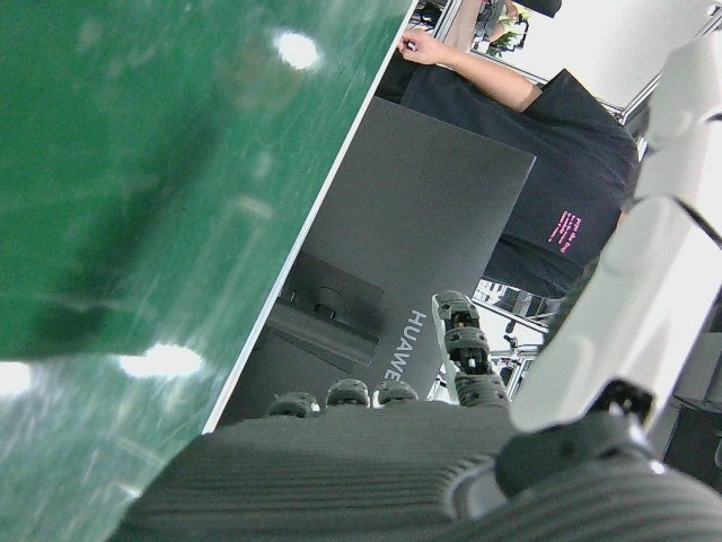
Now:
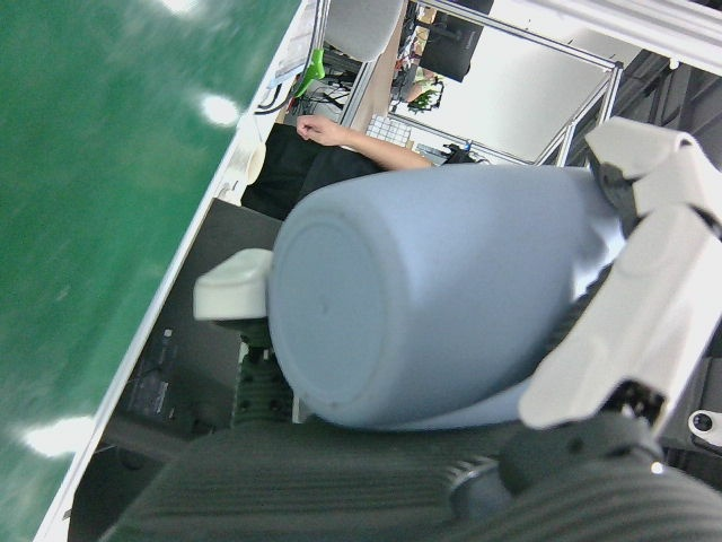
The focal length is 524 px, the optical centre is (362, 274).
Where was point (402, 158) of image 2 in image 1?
[502, 79]
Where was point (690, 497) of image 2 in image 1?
on the gripper
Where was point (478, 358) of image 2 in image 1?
out of view
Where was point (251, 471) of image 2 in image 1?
on the gripper
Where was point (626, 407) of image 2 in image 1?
on the gripper
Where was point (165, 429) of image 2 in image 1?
[294, 306]
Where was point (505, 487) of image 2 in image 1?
on the gripper
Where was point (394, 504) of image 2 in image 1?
on the gripper
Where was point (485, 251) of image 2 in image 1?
out of view
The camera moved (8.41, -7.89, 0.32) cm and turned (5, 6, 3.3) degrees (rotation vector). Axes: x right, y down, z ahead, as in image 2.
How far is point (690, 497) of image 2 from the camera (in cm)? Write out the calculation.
In image 1: it moves with the camera, so can't triangulate
Estimated depth ≈ 6.1 cm
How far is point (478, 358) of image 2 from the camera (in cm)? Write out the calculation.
In image 1: out of view, so can't triangulate
Estimated depth ≈ 9.7 cm
